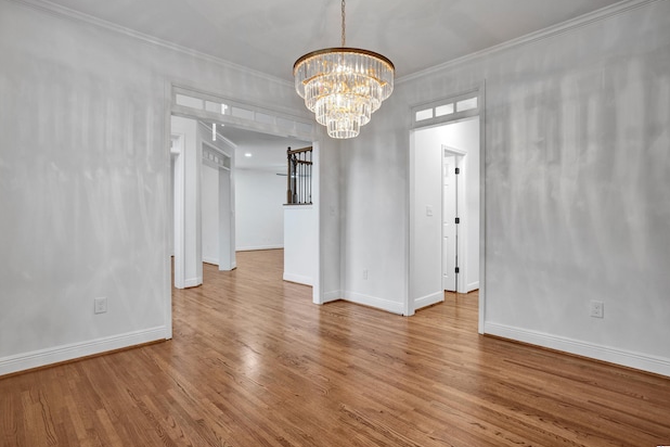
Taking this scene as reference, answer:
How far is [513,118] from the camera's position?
132 inches

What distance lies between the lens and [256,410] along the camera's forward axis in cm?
214

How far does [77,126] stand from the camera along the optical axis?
115 inches

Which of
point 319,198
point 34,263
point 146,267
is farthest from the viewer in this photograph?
point 319,198

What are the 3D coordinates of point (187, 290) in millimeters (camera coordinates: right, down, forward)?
(-2307, 1042, 5642)

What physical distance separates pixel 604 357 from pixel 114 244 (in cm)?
413

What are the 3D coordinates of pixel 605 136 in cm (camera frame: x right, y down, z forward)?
(214, -69, 285)

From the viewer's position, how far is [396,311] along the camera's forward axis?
4299mm

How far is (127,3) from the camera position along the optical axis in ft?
9.08

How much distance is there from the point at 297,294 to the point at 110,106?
3.33 m

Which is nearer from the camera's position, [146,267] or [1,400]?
[1,400]

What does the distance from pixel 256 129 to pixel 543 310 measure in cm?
339

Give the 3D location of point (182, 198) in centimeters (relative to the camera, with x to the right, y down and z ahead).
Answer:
(-250, -42, 595)

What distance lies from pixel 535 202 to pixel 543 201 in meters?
0.07

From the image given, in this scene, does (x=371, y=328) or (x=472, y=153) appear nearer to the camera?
(x=371, y=328)

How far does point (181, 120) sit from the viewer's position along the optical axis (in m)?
5.78

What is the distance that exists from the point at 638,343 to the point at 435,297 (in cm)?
224

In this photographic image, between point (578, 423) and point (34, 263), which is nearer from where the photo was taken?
point (578, 423)

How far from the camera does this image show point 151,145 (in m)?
3.29

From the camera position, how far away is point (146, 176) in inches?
129

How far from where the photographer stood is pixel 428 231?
4.64m

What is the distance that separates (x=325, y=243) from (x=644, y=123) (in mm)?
3357

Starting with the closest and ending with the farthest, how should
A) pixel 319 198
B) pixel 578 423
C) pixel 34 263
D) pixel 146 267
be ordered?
pixel 578 423, pixel 34 263, pixel 146 267, pixel 319 198
